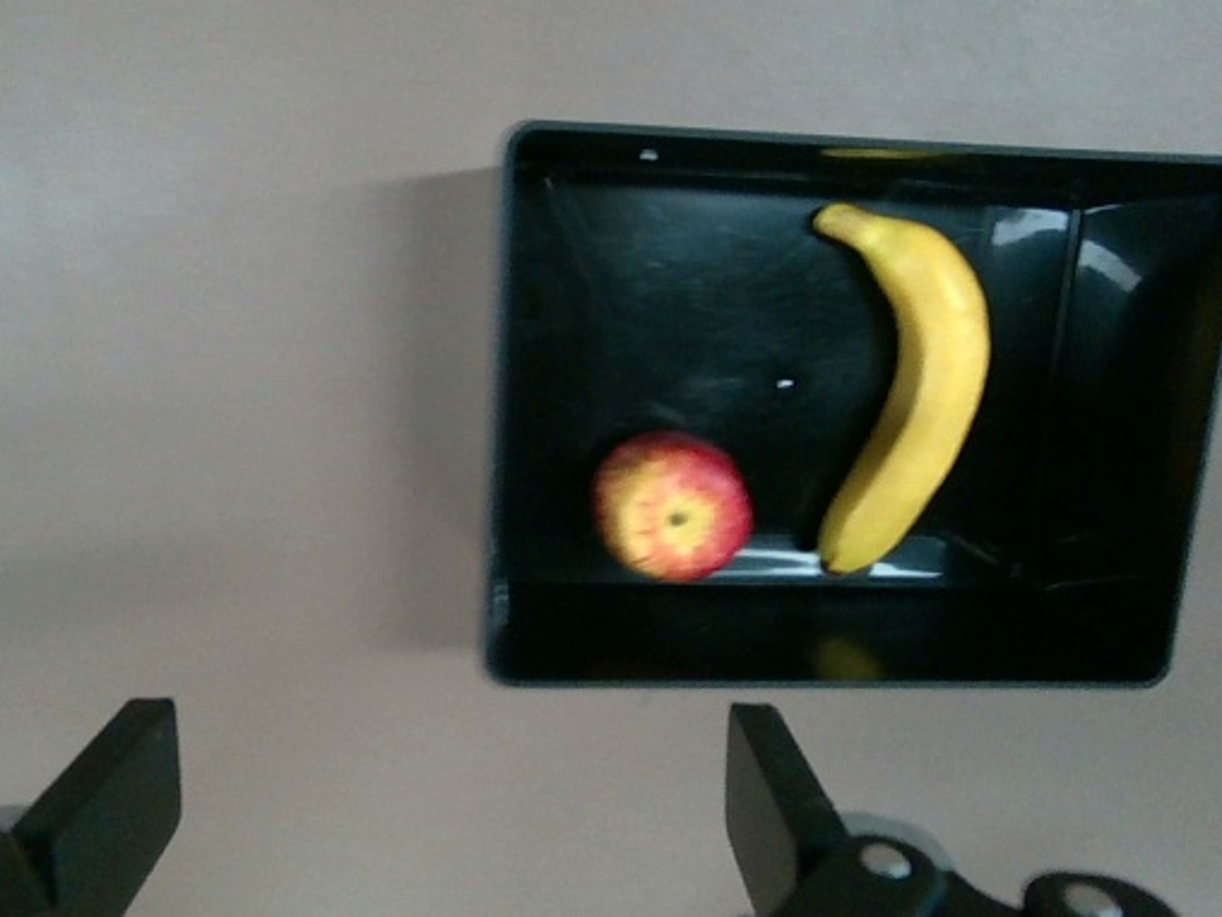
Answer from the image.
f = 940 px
need width of the apple at (672, 499)
Report lengths in cm.
7.4 cm.
Kindly provide the distance between the apple at (672, 499) and the banana at (927, 280). Report lengths in cm.
16.7 cm.
